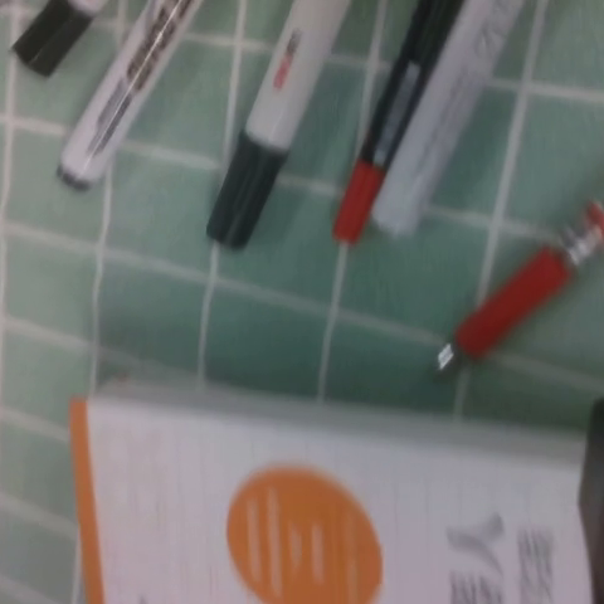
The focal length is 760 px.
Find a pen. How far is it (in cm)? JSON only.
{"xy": [432, 19], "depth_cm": 22.0}
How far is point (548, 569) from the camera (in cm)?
20.7
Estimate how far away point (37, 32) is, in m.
0.268
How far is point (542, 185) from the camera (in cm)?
22.9
